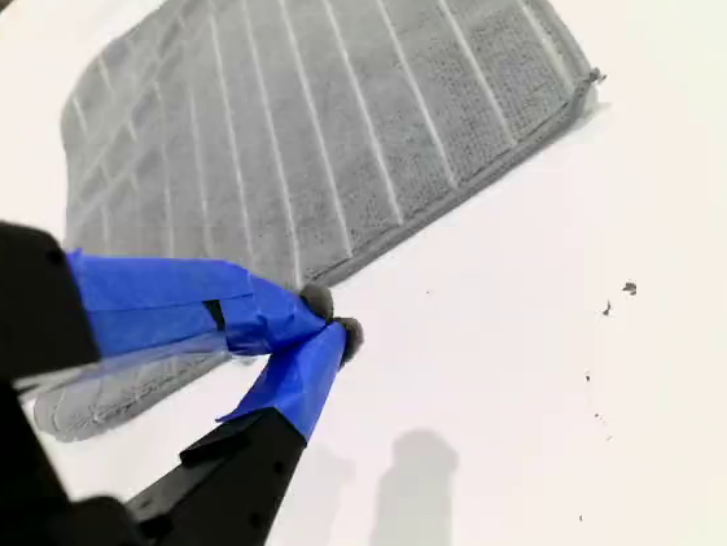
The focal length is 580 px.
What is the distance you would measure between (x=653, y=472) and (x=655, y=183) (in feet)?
0.272

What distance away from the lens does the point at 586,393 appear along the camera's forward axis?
0.166 meters

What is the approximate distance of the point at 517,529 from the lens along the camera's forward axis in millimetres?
165

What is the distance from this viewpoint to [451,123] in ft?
0.741

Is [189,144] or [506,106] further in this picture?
[189,144]

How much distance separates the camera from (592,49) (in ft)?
0.665

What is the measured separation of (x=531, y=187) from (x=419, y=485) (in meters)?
0.105

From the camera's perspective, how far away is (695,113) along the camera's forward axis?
6.86 inches

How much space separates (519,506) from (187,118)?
0.916ft

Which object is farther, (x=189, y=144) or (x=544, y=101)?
(x=189, y=144)

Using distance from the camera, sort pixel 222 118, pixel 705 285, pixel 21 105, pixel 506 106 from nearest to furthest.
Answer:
pixel 705 285 → pixel 506 106 → pixel 222 118 → pixel 21 105

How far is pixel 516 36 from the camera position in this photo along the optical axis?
0.221 m

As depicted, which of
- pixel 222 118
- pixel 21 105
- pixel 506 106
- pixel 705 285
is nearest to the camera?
pixel 705 285

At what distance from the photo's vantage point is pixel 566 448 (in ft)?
0.539

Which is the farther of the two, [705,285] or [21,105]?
[21,105]

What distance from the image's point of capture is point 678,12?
18.9cm

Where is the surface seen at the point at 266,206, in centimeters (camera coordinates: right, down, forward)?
(-4.5, -3.1, 27.4)

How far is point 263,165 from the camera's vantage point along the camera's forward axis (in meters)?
0.287

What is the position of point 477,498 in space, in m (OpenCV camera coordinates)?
(0.034, 0.067, 0.175)

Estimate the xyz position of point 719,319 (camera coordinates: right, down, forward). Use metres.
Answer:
(0.094, 0.012, 0.152)

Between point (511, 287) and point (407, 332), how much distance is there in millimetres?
41

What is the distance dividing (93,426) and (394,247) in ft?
0.593

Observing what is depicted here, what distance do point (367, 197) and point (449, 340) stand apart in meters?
0.073
